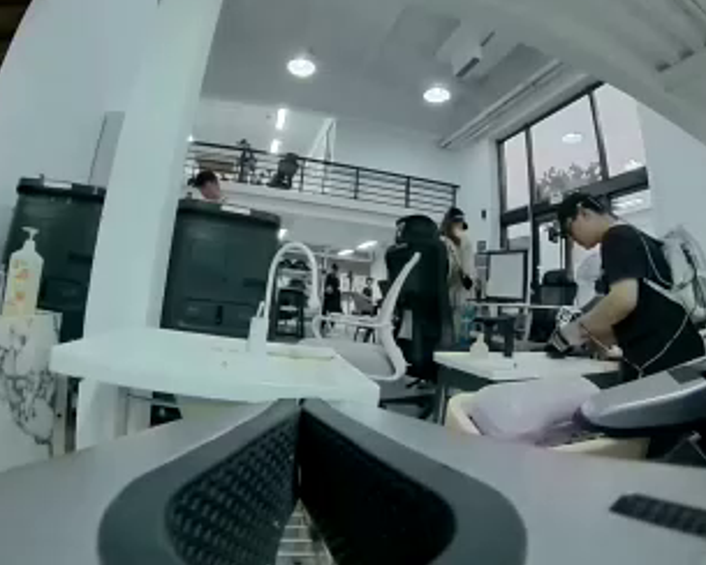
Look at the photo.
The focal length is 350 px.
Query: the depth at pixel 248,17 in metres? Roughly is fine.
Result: 4.0
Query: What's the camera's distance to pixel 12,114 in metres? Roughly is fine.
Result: 1.1
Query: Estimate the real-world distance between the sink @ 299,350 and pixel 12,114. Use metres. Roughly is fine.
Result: 1.8
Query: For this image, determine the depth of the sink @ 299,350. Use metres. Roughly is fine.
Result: 1.1
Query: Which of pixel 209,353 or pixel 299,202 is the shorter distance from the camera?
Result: pixel 209,353
